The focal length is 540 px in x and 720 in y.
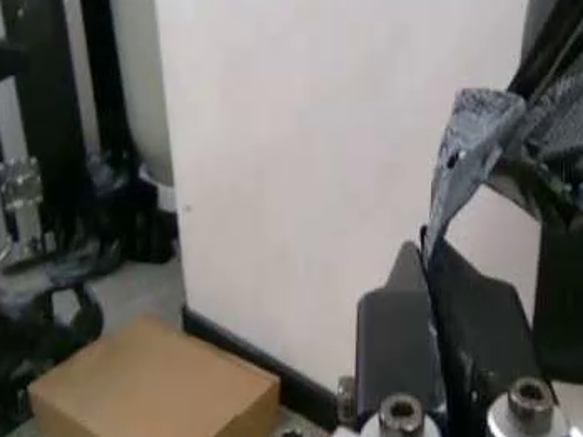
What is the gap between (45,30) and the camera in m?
1.185

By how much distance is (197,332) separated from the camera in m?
0.950

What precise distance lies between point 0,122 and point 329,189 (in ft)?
2.577

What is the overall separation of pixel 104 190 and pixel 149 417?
0.534 metres

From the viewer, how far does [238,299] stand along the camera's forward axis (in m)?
0.858

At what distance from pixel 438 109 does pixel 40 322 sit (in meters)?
0.620

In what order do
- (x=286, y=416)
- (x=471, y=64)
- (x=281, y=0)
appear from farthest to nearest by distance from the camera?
1. (x=286, y=416)
2. (x=281, y=0)
3. (x=471, y=64)

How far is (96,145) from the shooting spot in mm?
1292

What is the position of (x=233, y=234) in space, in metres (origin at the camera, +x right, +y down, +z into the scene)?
(-0.083, 0.019, 0.832)

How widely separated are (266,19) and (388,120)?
198mm

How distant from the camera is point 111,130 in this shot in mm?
1313

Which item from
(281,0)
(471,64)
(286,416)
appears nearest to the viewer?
(471,64)

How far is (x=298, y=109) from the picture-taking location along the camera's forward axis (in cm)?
68.2

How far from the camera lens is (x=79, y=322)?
881 millimetres

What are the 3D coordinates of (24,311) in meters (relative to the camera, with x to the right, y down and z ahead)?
(-0.375, 0.101, 0.831)

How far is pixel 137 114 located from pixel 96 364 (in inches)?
21.84

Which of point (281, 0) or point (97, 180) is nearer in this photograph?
point (281, 0)

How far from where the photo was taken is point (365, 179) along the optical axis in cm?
62.7

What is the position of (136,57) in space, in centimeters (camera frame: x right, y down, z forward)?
(-31.9, -25.2, 122.5)

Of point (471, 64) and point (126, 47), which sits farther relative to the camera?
point (126, 47)

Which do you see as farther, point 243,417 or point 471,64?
point 243,417

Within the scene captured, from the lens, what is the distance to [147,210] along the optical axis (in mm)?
1284

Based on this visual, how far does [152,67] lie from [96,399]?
0.605 meters
